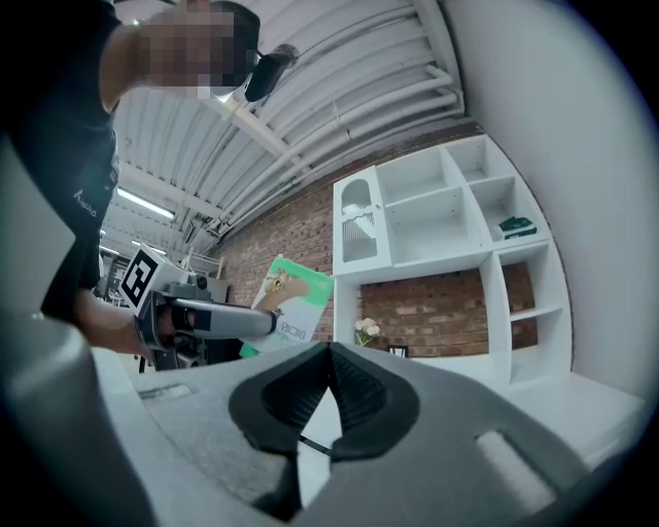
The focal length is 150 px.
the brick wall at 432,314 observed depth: 75.1 centimeters.
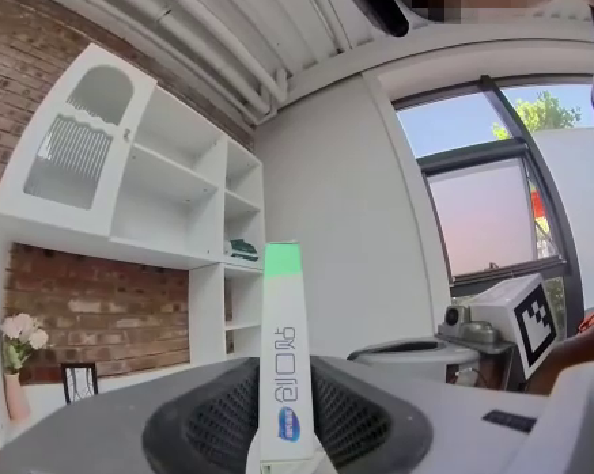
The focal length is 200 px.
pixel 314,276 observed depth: 115.7 centimeters.
